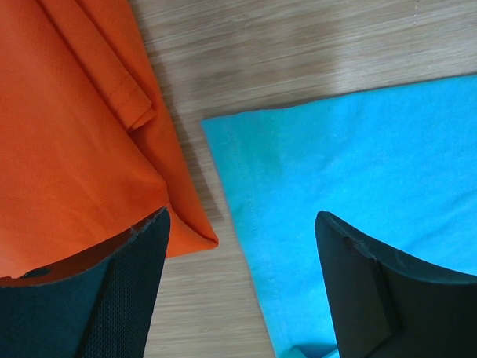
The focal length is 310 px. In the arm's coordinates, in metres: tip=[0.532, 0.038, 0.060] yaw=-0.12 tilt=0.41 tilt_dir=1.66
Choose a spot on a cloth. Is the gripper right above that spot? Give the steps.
Cloth: pixel (402, 161)
Spot straight below the gripper: (251, 174)
Offset right in the picture ≈ 0.085 m
Offset up in the picture ≈ 0.013 m
Picture right, in the arm's axes = (cos(yaw), sin(yaw)) = (cos(-0.12), sin(-0.12)) = (0.993, -0.120)
Picture up, in the arm's axes = (-sin(yaw), cos(yaw)) = (0.120, 0.993)
Move = offset right * picture right + offset up * picture up = 0.085 * (0.993, -0.120) + 0.013 * (0.120, 0.993) = (0.086, 0.003) m
Goal = tip + move = (0.532, 0.038) + (0.086, 0.003) = (0.618, 0.041) m
Distance to move = sqrt(0.086^2 + 0.003^2) = 0.086 m
Lined up (within 0.02 m)? 0.086 >= 0.02, so no
